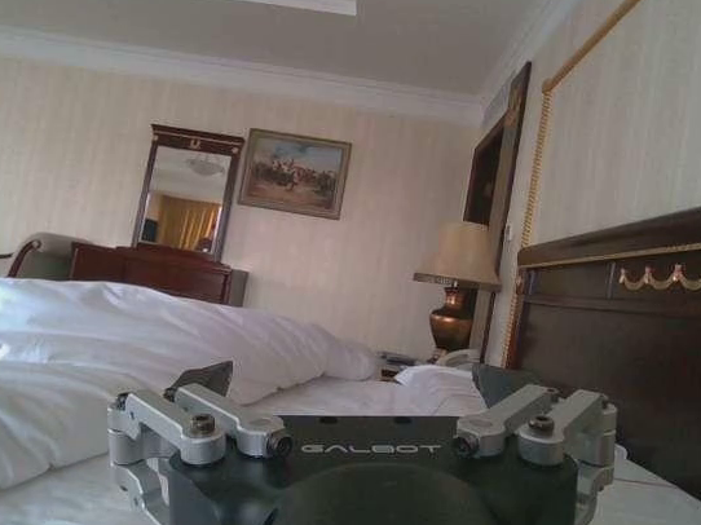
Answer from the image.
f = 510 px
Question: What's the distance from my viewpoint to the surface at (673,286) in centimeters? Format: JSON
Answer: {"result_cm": 110}

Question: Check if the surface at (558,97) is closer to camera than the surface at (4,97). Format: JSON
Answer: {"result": true}

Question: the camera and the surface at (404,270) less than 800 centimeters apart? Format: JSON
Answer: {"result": true}

